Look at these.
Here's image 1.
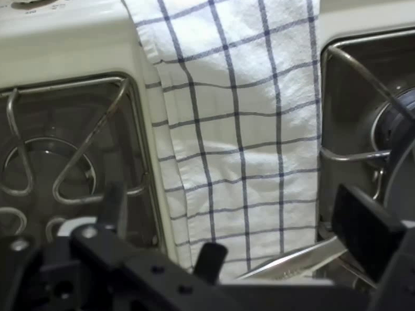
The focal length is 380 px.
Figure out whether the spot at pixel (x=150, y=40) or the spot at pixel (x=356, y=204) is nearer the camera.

spot at pixel (x=356, y=204)

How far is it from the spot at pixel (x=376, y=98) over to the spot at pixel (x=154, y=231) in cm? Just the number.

27.0

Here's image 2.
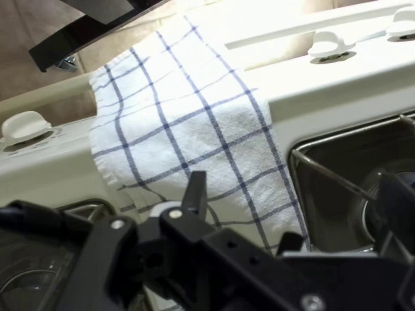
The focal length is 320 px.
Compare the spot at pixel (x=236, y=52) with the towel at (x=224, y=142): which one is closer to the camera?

towel at (x=224, y=142)

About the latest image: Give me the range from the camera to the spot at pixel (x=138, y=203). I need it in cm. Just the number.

29.7

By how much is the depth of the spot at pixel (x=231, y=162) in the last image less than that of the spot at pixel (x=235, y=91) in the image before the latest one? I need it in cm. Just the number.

7.2

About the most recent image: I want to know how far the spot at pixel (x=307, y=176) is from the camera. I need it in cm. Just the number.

30.1

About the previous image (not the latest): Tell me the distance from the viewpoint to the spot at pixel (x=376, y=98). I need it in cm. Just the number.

41.2

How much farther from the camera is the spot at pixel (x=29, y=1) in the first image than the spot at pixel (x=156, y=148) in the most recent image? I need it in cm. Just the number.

6.5

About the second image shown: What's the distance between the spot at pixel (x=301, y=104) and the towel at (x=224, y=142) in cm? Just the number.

7.7

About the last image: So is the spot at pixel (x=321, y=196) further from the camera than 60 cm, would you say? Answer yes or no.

no

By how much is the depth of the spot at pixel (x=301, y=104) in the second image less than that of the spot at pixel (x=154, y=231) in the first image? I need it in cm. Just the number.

15.5

